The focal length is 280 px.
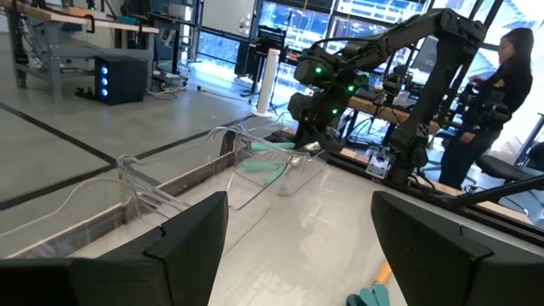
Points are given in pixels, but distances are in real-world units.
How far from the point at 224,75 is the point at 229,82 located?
189mm

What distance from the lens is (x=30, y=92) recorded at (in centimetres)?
274.3

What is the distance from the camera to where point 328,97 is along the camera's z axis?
55.8 centimetres

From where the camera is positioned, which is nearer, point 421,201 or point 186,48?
point 421,201

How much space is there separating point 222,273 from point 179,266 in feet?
1.062

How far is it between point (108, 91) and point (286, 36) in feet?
8.309

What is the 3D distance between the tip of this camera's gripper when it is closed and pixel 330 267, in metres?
0.345

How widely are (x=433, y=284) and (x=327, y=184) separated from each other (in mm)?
591

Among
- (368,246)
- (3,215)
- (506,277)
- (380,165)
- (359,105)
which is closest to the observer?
(506,277)

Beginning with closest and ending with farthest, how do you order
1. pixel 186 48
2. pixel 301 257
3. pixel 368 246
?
pixel 301 257 → pixel 368 246 → pixel 186 48

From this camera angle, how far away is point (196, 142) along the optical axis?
2.591m

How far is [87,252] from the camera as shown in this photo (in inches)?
13.47

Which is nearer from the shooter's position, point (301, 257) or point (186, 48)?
point (301, 257)

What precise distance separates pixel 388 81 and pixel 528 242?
1485mm

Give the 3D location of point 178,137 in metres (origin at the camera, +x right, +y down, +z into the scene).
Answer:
(-0.916, -0.173, 2.599)

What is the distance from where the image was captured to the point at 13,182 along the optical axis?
1.575 meters

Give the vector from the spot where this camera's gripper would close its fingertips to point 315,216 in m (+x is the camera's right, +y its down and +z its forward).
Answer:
(0.068, 0.097, 0.415)

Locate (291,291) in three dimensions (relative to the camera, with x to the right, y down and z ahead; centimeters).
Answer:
(2.1, 17.7, 35.8)

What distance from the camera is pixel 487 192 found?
638 millimetres

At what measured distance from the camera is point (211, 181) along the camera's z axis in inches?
21.66

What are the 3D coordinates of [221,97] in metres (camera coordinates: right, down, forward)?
(-0.803, -0.875, 4.130)

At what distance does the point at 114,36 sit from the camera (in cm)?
337.6

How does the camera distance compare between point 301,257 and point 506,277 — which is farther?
point 301,257

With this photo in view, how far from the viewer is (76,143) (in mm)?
2102

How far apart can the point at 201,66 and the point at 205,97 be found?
1051 mm

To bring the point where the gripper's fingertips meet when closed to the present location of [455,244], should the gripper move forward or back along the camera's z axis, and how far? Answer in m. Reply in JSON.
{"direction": "back", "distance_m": 0.046}

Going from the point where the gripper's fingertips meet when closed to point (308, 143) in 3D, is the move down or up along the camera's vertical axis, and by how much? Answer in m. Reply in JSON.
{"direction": "up", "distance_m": 0.046}
